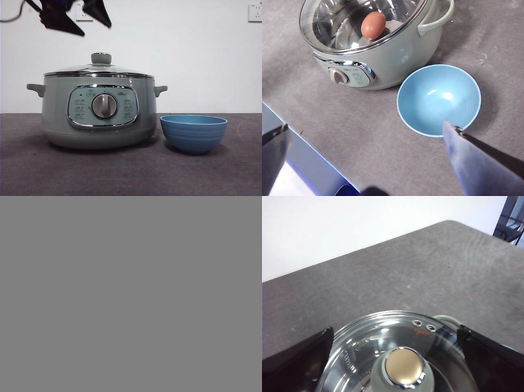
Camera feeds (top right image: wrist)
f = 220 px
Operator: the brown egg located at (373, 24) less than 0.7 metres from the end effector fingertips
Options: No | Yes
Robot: Yes
